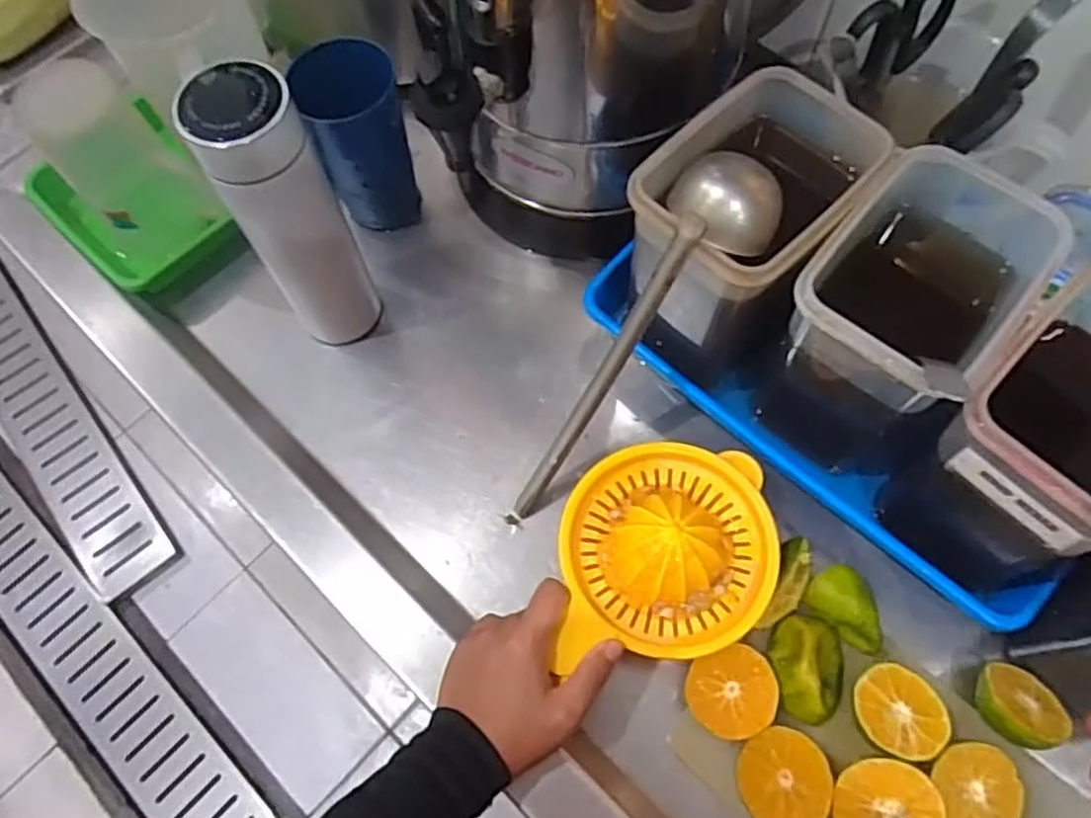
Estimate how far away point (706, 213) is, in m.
0.450
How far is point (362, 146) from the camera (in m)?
0.543
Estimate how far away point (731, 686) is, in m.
0.447
